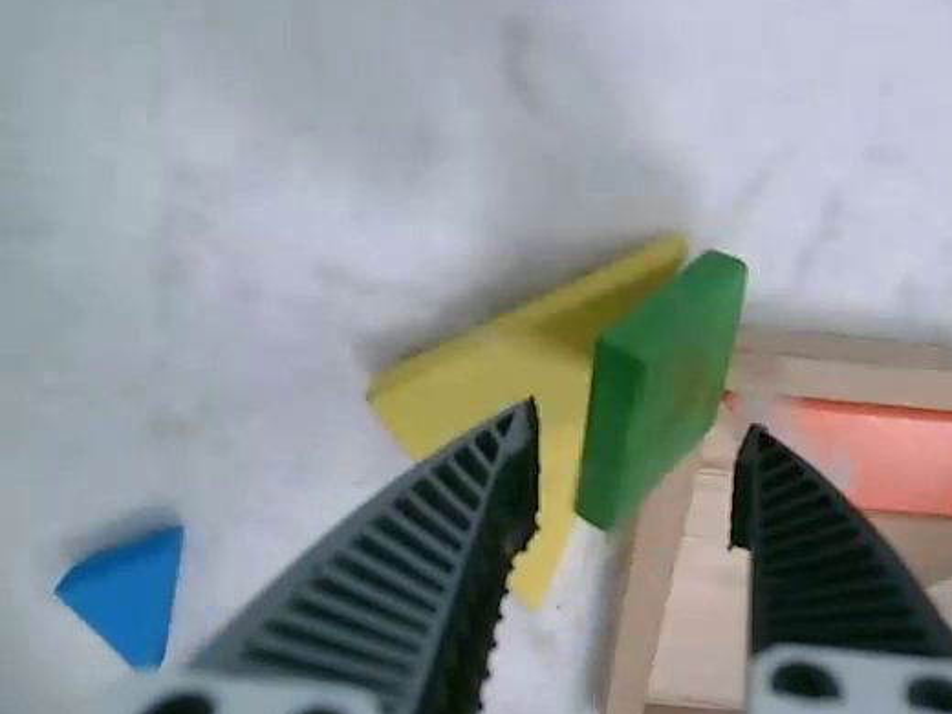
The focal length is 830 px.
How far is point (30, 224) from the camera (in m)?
0.150
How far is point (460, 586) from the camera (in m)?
0.094
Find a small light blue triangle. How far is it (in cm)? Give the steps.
Pixel: (127, 592)
Edge pixels: (58, 582), (172, 599)
Size in pixels = √((172 - 58)² + (599 - 582)²) = 115 px
True size ≈ 2.7 cm
Distance = focal length × true size / size in pixels = 830 × 2.7 / 115 = 19.5 cm
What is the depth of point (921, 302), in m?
0.148
